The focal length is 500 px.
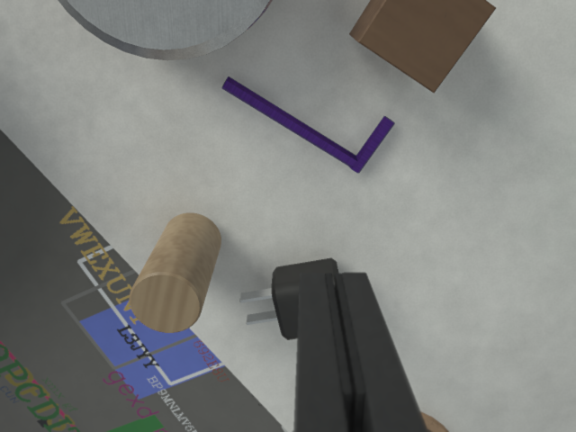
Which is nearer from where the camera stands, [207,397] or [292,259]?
[292,259]

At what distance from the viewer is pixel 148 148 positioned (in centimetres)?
22.2

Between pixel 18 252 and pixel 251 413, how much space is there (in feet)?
0.50

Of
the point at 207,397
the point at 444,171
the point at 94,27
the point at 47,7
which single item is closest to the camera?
the point at 94,27

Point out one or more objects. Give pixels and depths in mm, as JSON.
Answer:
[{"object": "cube", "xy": [421, 34], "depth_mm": 170}, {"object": "plug", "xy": [286, 294], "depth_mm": 222}, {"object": "cylinder", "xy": [176, 274], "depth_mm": 185}, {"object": "hex key", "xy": [310, 132], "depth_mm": 212}]

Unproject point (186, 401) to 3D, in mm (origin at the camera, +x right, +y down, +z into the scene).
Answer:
(-57, 105, 284)

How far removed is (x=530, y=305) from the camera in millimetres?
252

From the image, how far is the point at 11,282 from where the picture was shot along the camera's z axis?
0.831 feet

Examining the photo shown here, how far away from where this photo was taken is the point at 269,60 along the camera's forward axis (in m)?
0.21

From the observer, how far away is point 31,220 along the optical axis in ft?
0.79

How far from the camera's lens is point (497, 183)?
22.6 centimetres

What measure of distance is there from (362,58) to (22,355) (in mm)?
233

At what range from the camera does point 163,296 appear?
18.8 centimetres

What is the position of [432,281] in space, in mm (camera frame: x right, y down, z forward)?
(71, 32, 247)

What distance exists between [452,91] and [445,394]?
0.17m

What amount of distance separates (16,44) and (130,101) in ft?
0.16

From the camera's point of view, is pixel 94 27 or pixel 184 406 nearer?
pixel 94 27

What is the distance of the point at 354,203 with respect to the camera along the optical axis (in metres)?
0.23
